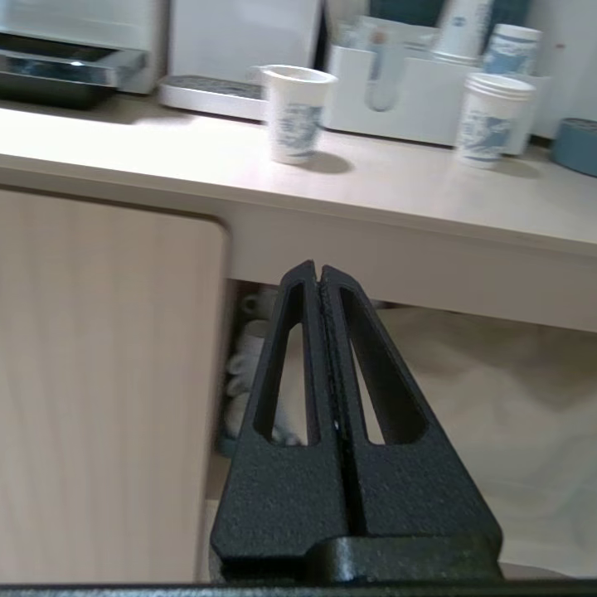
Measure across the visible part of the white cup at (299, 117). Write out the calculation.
Real span ≈ 10.3 cm
Edges: (299, 67), (299, 162)
Span in the image = 162 − 67 = 95 px
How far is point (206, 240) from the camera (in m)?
0.540
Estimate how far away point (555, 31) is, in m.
0.744
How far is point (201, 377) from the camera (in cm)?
64.1
